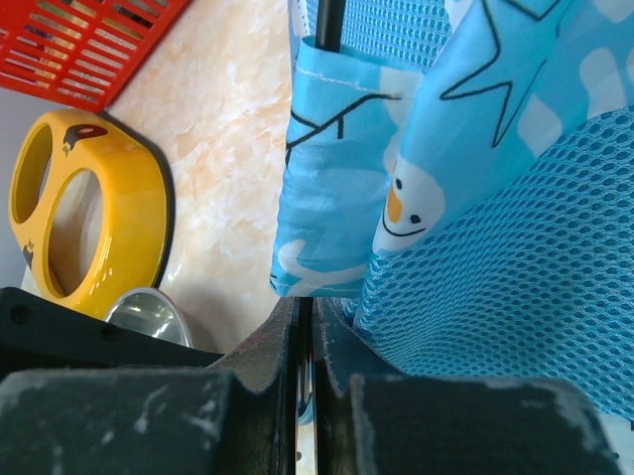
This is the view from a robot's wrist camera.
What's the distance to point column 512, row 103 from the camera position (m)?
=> 0.080 m
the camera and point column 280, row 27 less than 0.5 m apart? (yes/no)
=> yes
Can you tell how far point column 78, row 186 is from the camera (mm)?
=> 462 mm
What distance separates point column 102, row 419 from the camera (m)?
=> 0.032 m
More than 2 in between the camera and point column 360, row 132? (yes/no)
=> yes
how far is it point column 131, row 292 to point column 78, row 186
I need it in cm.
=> 23.7 cm
